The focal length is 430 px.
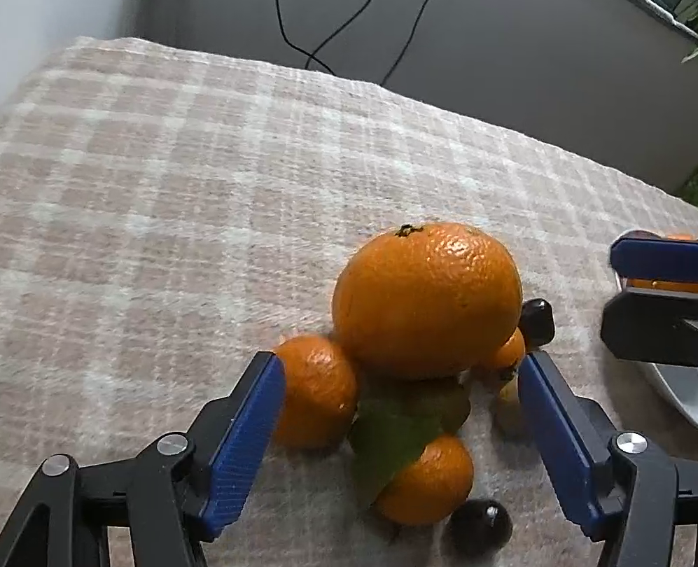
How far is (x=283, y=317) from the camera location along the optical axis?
179 mm

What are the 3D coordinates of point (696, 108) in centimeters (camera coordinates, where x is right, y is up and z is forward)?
(71.8, 35.6, 62.2)

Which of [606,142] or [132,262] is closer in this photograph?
[132,262]

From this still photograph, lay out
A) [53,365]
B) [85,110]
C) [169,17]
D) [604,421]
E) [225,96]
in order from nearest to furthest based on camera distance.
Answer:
[604,421]
[53,365]
[85,110]
[225,96]
[169,17]

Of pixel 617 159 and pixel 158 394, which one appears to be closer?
pixel 158 394

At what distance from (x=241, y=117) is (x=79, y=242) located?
0.127 meters

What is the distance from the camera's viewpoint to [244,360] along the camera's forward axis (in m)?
0.161

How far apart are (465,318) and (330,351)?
0.046 meters

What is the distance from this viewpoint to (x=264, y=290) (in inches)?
7.22

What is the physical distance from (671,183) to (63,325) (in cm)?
114.7

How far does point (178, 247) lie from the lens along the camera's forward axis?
0.181m

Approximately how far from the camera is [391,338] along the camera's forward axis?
141 millimetres

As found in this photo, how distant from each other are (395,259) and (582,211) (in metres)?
0.249

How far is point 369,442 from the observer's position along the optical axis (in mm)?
127

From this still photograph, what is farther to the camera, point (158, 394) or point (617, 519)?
point (158, 394)

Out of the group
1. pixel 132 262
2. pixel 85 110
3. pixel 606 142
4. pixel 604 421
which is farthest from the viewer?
pixel 606 142

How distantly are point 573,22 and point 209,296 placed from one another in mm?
650

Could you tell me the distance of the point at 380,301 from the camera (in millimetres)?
141

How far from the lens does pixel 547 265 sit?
0.257 meters

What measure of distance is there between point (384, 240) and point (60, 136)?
0.188 m

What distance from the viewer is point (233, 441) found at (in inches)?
3.37

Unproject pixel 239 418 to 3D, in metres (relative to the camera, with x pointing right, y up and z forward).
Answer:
(-0.025, -0.031, 0.093)

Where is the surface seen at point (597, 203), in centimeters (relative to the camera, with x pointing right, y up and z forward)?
(22.1, 6.9, 33.4)
